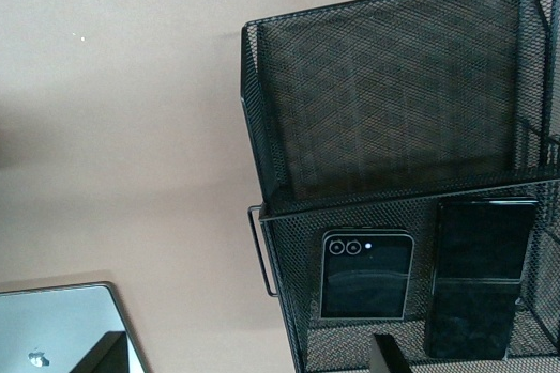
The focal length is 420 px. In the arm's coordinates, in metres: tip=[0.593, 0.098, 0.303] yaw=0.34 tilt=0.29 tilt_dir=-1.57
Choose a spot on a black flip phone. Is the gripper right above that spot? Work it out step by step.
Black flip phone: pixel (484, 232)
Going straight down, the gripper lands at: (294, 144)
Gap right in the picture ≈ 0.153 m
Gap up in the picture ≈ -0.031 m
Picture right, in the arm's axes = (cos(yaw), sin(yaw)) = (cos(0.34), sin(0.34)) = (0.943, 0.333)
Picture up, in the arm's axes = (-sin(yaw), cos(yaw)) = (-0.333, 0.943)
Move = gap right · picture right + gap up · picture up = 0.153 · (0.943, 0.333) + (-0.031) · (-0.333, 0.943) = (0.155, 0.022) m
New position = tip + move = (0.593, 0.098) + (0.155, 0.022) = (0.748, 0.120) m
Length of the move = √(0.155² + 0.022²) = 0.157 m
Lined up (within 0.02 m)? 0.157 ≥ 0.02, so no
